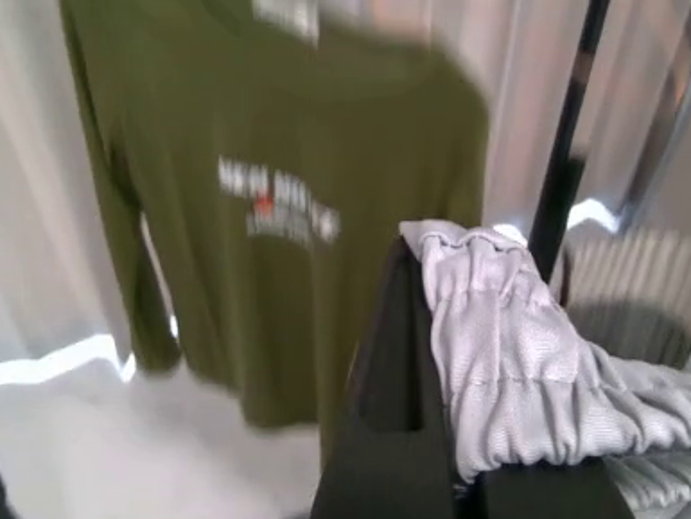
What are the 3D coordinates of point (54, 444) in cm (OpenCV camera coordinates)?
(-57.7, 37.0, 119.9)

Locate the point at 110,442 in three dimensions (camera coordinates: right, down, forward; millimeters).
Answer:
(-470, 370, 1205)

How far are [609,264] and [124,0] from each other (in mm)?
931

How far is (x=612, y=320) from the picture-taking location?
3.825ft

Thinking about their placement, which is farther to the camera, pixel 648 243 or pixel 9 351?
pixel 9 351

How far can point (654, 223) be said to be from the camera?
5.243 feet

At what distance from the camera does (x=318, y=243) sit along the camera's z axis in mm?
548

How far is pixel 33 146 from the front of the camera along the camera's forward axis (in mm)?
1042

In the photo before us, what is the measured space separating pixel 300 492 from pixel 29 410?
1.976ft

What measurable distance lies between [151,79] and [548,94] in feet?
3.80

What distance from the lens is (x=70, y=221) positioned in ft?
3.77

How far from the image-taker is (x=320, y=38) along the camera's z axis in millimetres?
449

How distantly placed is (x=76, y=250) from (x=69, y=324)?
0.20m

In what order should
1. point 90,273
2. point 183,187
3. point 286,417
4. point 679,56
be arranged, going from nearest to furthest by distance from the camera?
point 183,187 → point 286,417 → point 90,273 → point 679,56

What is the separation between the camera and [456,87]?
0.42 m

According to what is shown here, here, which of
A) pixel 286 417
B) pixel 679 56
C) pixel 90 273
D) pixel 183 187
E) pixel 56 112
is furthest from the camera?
pixel 679 56

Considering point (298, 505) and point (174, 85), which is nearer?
point (174, 85)

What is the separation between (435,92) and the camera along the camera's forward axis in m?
0.43

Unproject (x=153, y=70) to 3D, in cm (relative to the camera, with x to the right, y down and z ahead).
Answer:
(-16.7, -16.5, 52.5)

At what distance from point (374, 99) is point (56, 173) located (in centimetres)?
83.0

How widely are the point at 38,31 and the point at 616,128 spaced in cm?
141.0

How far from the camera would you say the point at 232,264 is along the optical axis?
0.61 m

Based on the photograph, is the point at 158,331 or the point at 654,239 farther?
the point at 654,239
